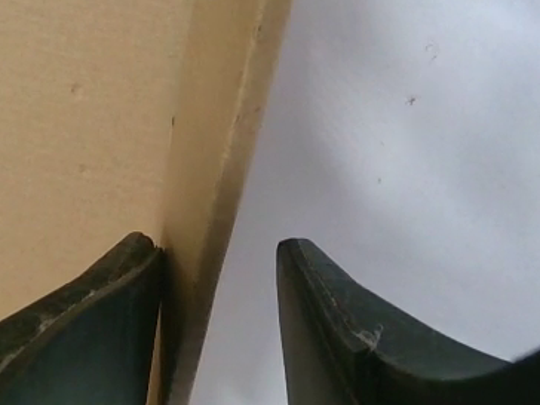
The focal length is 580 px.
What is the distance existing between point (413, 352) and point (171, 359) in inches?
2.26

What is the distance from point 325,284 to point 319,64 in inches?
2.62

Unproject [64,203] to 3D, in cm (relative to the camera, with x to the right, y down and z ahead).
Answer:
(-5.6, 0.0, 15.5)

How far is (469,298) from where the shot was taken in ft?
0.552

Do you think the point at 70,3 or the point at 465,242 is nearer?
the point at 70,3

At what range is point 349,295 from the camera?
99mm

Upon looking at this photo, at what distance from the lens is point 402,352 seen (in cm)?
7.5

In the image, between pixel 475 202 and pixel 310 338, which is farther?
pixel 475 202

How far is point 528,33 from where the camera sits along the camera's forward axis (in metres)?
0.138

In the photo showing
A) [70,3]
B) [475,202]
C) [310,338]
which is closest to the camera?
[310,338]

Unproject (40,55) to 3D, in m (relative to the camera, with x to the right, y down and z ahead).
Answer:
(-0.057, -0.036, 0.139)

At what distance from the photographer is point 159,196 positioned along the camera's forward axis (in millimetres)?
155

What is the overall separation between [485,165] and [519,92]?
0.020 metres

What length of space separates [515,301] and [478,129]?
5.1 centimetres

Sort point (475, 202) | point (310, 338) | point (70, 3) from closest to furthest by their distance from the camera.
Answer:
point (310, 338) < point (70, 3) < point (475, 202)

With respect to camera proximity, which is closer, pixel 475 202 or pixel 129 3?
pixel 129 3

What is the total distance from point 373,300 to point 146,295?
0.153 ft

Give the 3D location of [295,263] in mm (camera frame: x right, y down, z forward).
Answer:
(5, 12, 118)

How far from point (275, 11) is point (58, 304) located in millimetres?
57

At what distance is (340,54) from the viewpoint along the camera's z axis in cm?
14.7

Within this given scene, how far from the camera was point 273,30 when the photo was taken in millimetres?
88

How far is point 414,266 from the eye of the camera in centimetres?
16.7

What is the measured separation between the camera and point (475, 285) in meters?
0.166
